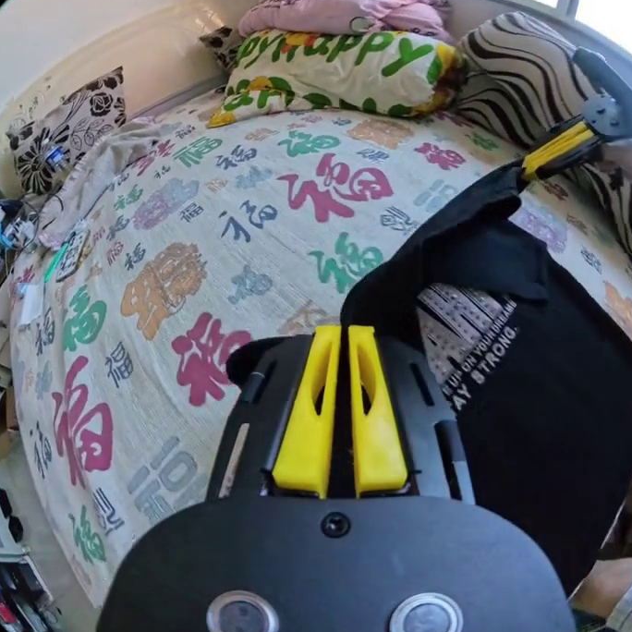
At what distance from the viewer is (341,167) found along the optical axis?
0.547 metres

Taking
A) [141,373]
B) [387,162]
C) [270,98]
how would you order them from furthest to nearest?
[270,98], [387,162], [141,373]

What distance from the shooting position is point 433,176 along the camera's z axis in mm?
521

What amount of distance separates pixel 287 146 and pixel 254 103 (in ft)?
1.252

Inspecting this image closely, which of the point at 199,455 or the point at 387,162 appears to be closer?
the point at 199,455

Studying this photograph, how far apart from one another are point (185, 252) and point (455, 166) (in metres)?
0.673

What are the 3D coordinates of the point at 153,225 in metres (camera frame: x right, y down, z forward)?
(-0.399, -0.218, 0.549)

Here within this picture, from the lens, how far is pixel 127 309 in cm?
43.9

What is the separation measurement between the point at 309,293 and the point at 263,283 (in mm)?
79

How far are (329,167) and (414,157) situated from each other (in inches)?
9.02

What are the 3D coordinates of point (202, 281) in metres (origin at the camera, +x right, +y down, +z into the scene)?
(-0.201, -0.061, 0.437)

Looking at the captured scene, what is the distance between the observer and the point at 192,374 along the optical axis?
0.361 metres

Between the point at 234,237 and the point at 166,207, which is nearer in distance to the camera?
the point at 234,237

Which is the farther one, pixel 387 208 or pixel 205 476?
pixel 387 208

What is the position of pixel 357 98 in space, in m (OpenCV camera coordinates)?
(0.120, -0.745, 0.697)

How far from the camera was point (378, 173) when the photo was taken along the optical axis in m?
0.529

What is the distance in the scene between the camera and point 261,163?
60.0cm

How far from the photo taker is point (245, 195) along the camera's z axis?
1.772 ft

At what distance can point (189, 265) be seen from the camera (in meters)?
0.461

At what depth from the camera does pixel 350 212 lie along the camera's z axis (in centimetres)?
46.7

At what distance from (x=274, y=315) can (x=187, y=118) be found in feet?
3.813

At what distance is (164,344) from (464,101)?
3.962 feet

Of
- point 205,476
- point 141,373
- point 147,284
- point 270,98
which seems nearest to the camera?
point 205,476
